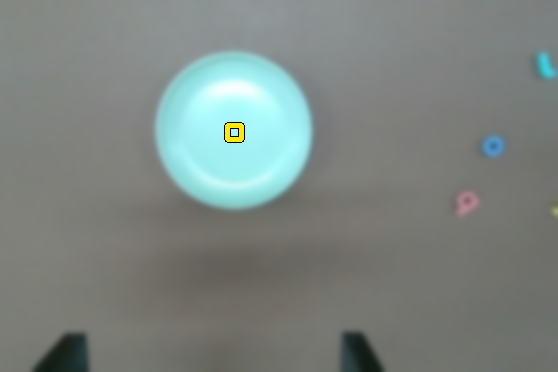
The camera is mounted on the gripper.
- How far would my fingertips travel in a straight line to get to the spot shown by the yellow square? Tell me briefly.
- Close to 421 mm.
